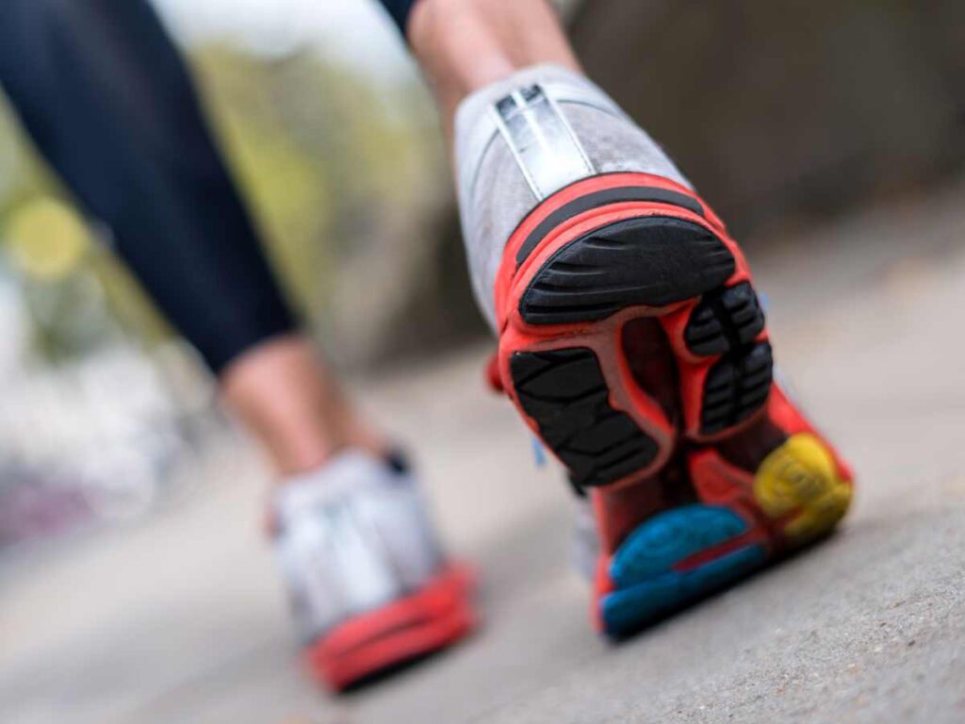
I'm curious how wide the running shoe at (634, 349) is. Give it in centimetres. 8.5
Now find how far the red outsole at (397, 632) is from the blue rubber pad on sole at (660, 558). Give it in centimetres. 21.4
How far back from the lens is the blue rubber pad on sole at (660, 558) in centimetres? 64.3
